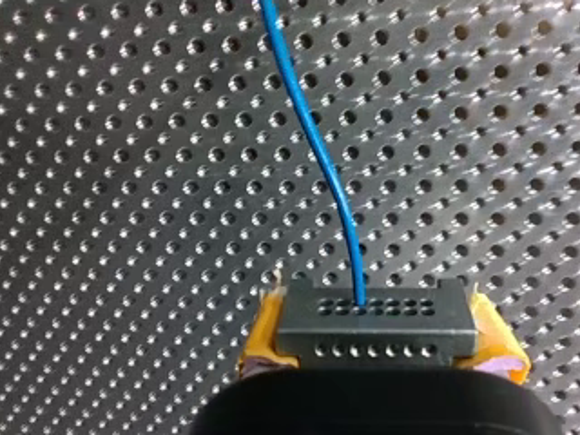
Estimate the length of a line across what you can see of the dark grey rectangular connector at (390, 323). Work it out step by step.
Real size ≈ 4.1 cm
Endpoints: (280, 323), (473, 323)
Size in the image = 473 - 280 = 193 px
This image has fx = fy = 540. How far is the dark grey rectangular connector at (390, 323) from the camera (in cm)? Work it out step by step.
Depth = focal length × real size / size in the image = 540 × 4.1 / 193 = 11.5 cm
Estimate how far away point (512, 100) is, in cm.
28.2
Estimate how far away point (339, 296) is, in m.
0.12
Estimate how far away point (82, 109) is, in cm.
31.9
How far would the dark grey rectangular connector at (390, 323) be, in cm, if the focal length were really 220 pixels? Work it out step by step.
Depth = focal length × real size / size in the image = 220 × 4.1 / 193 = 4.7 cm
